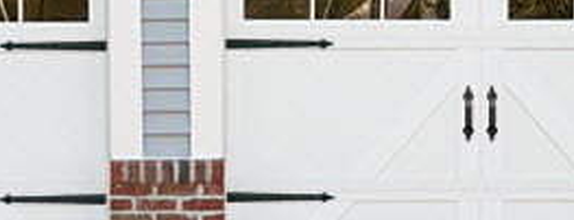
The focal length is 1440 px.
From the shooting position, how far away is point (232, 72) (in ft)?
19.8

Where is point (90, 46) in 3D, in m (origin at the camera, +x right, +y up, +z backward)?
(-0.82, 0.27, -5.98)

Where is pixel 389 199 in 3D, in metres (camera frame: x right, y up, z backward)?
(0.44, -0.38, -6.18)

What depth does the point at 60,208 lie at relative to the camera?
19.8 feet

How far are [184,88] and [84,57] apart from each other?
0.47 meters

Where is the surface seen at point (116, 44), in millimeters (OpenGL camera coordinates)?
(-694, 267, -5828)

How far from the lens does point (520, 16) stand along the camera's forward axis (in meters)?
6.18

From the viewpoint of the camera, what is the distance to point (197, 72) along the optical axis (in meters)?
5.86

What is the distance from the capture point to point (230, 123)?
19.9 ft

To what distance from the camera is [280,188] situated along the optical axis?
20.1ft

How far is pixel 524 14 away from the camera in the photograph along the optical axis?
20.3 feet

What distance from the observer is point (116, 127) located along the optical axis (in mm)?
5836

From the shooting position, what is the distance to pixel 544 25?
619 cm

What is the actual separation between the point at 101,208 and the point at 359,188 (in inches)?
43.2
